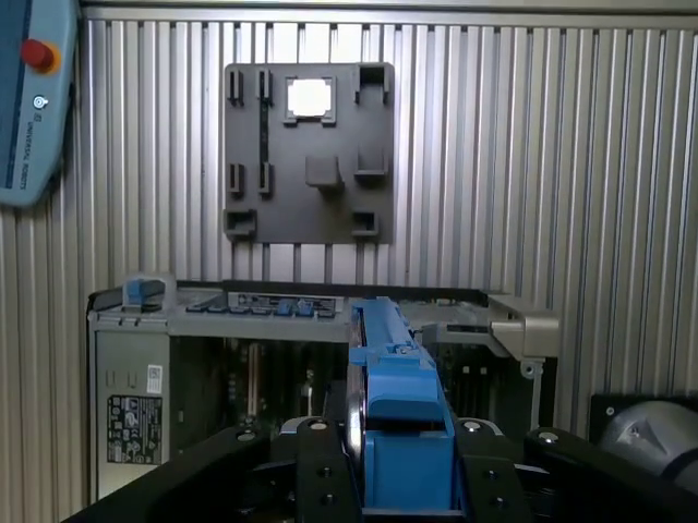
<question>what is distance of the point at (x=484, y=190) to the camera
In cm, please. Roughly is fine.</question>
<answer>Close to 53cm.</answer>
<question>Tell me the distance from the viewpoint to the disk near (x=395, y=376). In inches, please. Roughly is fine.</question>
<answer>The depth is 4in.</answer>
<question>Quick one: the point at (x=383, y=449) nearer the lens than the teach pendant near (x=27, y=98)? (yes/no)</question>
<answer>Yes</answer>
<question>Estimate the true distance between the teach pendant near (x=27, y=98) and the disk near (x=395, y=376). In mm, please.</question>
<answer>Straight line: 590mm.</answer>
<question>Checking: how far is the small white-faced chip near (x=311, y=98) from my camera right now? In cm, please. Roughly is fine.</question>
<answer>About 51cm from the camera.</answer>
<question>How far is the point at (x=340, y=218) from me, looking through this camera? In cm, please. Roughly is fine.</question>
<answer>Maybe 53cm.</answer>
